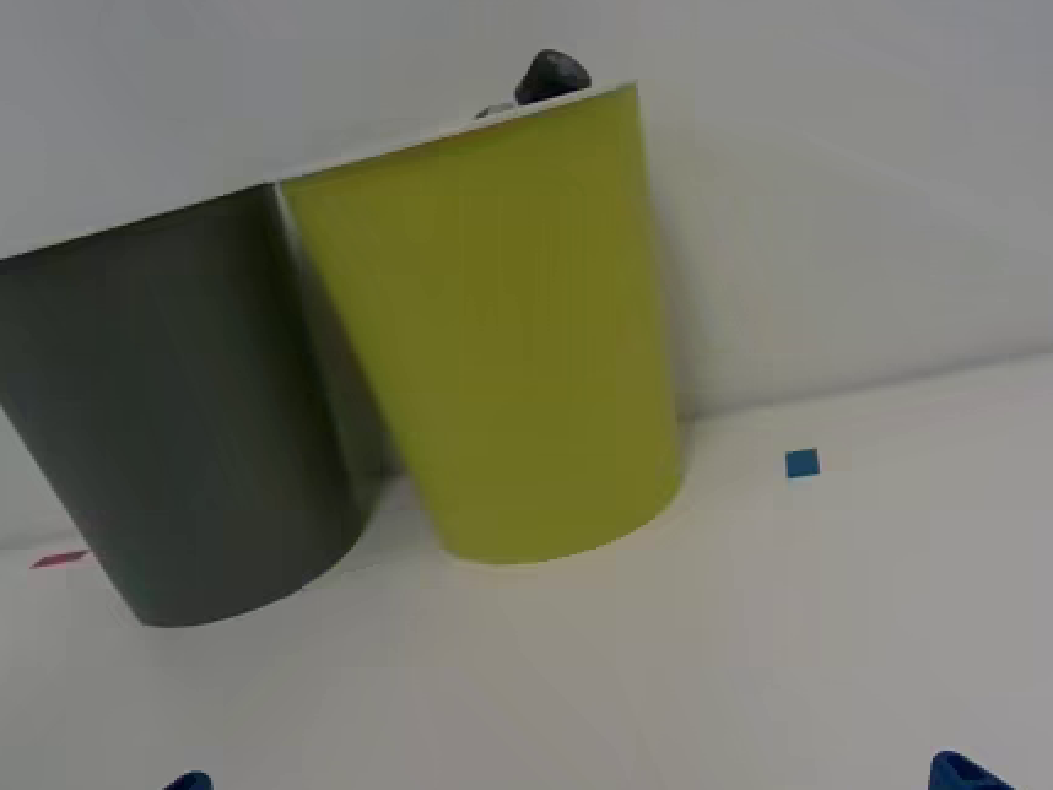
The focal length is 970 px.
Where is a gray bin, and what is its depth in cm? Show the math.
Location: (182, 398)
Edges: (37, 460), (318, 380)
Size in pixels = sqrt((318 - 37)^2 + (460 - 380)^2) = 292 px
Real size: about 16.2 cm
Depth = focal length * real size / size in pixels = 970 * 16.2 / 292 = 53.8 cm
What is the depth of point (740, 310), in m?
0.652
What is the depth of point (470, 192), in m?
0.440
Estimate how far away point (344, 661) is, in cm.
49.6
